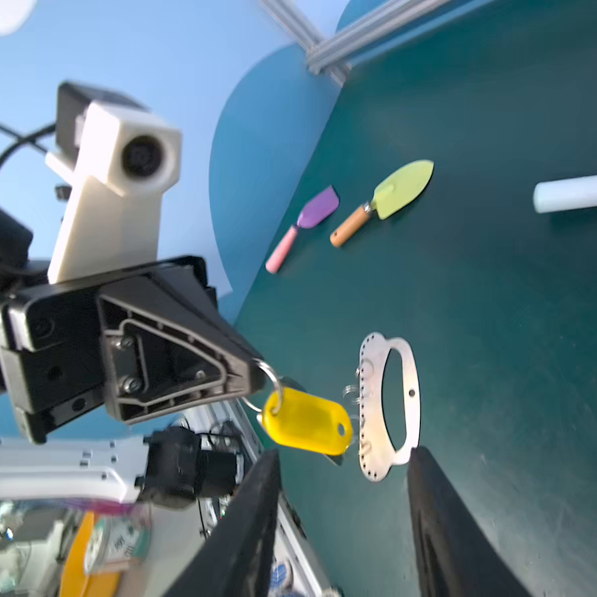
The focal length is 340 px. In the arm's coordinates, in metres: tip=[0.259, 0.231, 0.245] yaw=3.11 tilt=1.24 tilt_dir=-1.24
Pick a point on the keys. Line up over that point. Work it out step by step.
Keys: pixel (306, 421)
Going straight down, the gripper lands at: (581, 497)
Offset right in the picture ≈ -0.040 m
Offset up in the picture ≈ 0.020 m
Picture right, in the arm's axes = (cos(yaw), sin(yaw)) = (cos(3.11), sin(3.11)) = (-1.000, 0.032)
Picture up, in the arm's axes = (-sin(yaw), cos(yaw)) = (-0.032, -1.000)
Move = offset right × picture right + offset up × picture up = -0.040 × (-1.000, 0.032) + 0.020 × (-0.032, -1.000) = (0.039, -0.021) m
Goal = tip + move = (0.259, 0.231) + (0.039, -0.021) = (0.298, 0.210) m
Distance to move = √(0.039² + (-0.021)²) = 0.044 m
Already lined up (within 0.02 m)? 0.044 ≥ 0.02, so no
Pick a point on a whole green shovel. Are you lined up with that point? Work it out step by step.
Whole green shovel: pixel (403, 189)
Going straight down, the gripper lands at: (581, 497)
Offset right in the picture ≈ -0.090 m
Offset up in the picture ≈ 0.350 m
Picture right, in the arm's axes = (cos(yaw), sin(yaw)) = (cos(3.11), sin(3.11)) = (-1.000, 0.032)
Picture up, in the arm's axes = (-sin(yaw), cos(yaw)) = (-0.032, -1.000)
Move = offset right × picture right + offset up × picture up = -0.090 × (-1.000, 0.032) + 0.350 × (-0.032, -1.000) = (0.079, -0.353) m
Goal = tip + move = (0.259, 0.231) + (0.079, -0.353) = (0.338, -0.122) m
Distance to move = √(0.079² + (-0.353)²) = 0.362 m
Lined up (within 0.02 m)? 0.362 ≥ 0.02, so no
